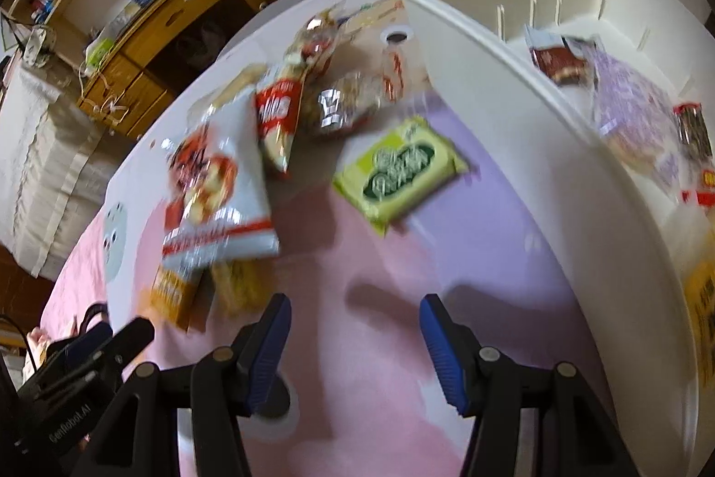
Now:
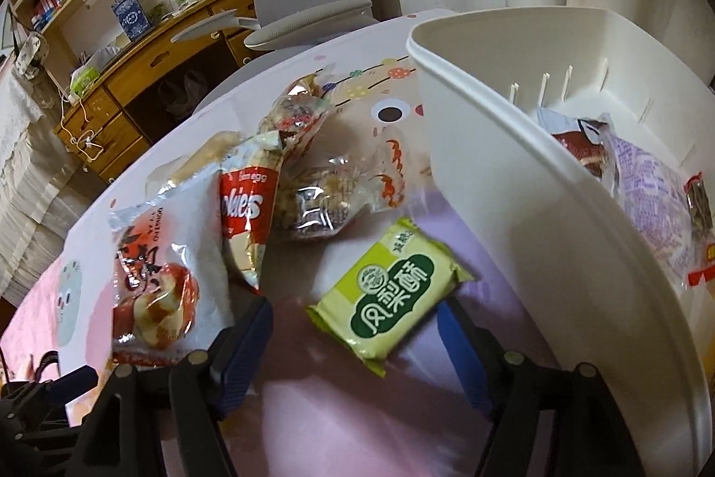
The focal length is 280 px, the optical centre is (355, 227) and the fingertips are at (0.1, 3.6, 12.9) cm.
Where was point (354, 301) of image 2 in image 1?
[367, 173]
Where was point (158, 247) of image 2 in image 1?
[205, 149]
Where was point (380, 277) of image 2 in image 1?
[388, 154]
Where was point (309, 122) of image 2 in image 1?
[325, 45]
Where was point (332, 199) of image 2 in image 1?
[346, 99]
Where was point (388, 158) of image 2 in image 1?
[391, 68]
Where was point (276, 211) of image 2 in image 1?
[302, 113]
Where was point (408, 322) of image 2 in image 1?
[410, 195]
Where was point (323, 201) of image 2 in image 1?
[339, 101]
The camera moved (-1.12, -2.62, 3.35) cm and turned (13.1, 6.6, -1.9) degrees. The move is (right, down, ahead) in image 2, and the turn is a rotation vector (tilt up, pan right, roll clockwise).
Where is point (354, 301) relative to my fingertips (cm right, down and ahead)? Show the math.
Match in image 1: (367, 173)
Lens distortion: small
Corrected for the turn = (367, 173) rotated by (-13.1, -6.6, 1.9) degrees = (335, 238)
Shift in y = 238 - 301 = -63 px
Pixels from centre = 238 - 227 = 11 px
Depth = (focal length × move down - pixels from centre × move ahead) / shift = (280 × (-2.62) - 11 × 3.35) / (-63) = (-733.6 - 36.85) / (-63) = -770.45 / (-63) = 12.2 cm
Right of the camera = (x - centre x) × depth / focal length = (354 - 355) × 12.2 / 280 = 0.0 cm
Down from the camera = (y - centre y) × depth / focal length = (301 - 227) × 12.2 / 280 = 3.2 cm
Offset = (right, down, depth) - fingertips = (0.0, 3.2, 12.2) - (0.1, 3.6, 12.9) = (-0.1, -0.4, -0.7) cm
Would closing now pinch that exact spot? yes
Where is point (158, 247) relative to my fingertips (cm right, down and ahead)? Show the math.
Match in image 1: (205, 149)
Lens distortion: too large to triangulate
Depth ≈ 10.9 cm
Right of the camera ≈ -9.4 cm
Down from the camera ≈ 1.0 cm
Offset = (right, down, depth) - fingertips = (-9.4, 1.0, 10.9) - (0.1, 3.6, 12.9) = (-9.5, -2.6, -2.0) cm
Would closing now pinch that exact spot? no
